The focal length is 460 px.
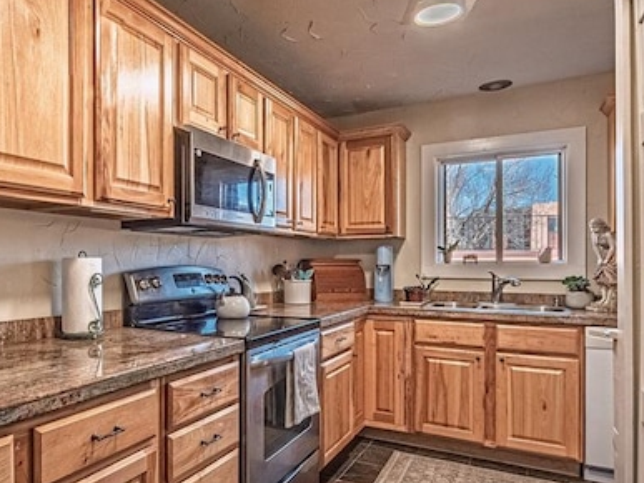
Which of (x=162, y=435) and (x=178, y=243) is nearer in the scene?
(x=162, y=435)

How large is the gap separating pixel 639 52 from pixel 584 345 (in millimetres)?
1653

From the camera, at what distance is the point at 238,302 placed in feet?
7.66

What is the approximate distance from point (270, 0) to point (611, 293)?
99.3 inches

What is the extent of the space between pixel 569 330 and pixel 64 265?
100 inches

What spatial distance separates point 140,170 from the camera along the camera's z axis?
1729 millimetres

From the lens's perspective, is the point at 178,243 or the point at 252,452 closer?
the point at 252,452

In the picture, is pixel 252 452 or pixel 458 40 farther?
pixel 458 40

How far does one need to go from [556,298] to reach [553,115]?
4.10ft

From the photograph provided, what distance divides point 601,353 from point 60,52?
2.82 meters

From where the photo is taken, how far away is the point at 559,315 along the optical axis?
103 inches

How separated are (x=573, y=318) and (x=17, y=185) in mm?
2670

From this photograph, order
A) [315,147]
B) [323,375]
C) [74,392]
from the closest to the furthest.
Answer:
[74,392] → [323,375] → [315,147]

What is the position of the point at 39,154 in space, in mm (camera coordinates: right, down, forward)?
(-873, -268, 1366)

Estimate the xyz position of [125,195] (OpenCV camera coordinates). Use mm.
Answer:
(-734, -169, 1662)

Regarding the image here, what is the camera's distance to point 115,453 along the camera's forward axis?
3.92 ft

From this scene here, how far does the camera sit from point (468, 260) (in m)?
3.43

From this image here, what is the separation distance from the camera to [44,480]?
1.00 m

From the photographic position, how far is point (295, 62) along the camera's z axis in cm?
284

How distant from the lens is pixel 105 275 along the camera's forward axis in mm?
1977

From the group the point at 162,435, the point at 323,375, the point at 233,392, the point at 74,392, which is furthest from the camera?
the point at 323,375

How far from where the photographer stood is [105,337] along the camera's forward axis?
1.73 metres

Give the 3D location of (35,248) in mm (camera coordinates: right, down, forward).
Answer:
(-1103, 30, 1693)
